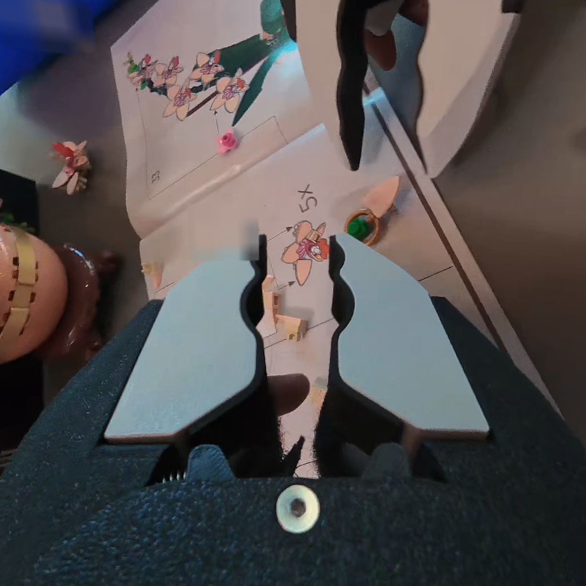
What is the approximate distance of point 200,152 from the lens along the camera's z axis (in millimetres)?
220

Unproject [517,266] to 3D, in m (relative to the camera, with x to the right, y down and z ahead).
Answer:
(0.087, -0.012, 0.137)

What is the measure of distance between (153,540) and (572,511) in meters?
0.06

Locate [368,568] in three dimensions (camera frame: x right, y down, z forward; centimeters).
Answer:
(0.9, 3.3, 4.8)

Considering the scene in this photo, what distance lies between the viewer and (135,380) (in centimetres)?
7.6

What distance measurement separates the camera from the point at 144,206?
0.771 feet

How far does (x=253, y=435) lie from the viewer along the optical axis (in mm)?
79

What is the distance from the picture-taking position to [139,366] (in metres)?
0.08

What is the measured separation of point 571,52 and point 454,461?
169 mm

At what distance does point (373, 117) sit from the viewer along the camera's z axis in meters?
0.17

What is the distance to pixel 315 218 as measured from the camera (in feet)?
0.59

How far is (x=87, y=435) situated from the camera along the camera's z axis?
67 millimetres

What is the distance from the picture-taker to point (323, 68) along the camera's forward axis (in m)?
0.13

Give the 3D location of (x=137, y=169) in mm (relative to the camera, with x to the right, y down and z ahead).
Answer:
(-111, -91, 249)
